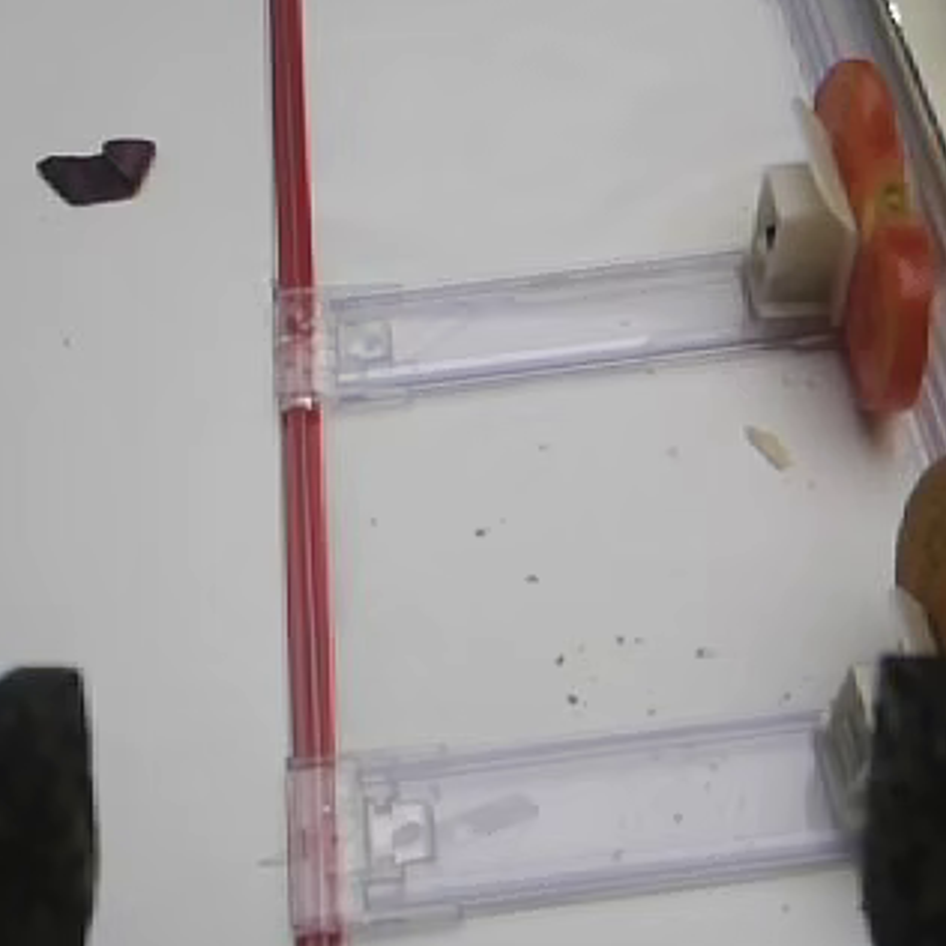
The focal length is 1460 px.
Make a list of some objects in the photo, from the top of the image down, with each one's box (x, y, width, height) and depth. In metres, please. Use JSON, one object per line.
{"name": "tomato slice", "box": [814, 60, 96, 176], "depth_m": 0.367}
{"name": "white plastic block", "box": [748, 102, 108, 221], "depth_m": 0.374}
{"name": "dark purple leaf piece", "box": [36, 138, 120, 69], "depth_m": 0.454}
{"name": "tomato slice", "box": [841, 222, 93, 191], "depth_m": 0.347}
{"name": "clear plastic strip", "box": [275, 251, 557, 156], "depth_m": 0.411}
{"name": "clear plastic strip", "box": [287, 712, 563, 222], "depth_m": 0.333}

